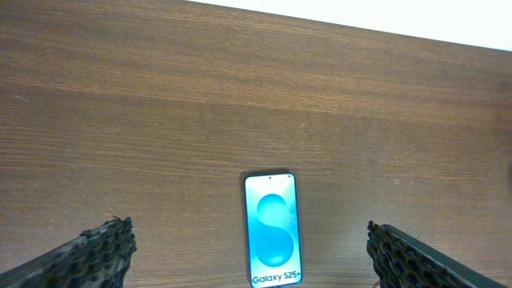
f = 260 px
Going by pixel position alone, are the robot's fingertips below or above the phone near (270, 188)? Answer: Below.
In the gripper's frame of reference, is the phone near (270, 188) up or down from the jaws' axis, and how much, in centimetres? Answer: Down: 14.6cm.
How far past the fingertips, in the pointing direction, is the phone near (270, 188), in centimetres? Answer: 23.4cm.
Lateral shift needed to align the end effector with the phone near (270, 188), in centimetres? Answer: Right: 2.0cm.
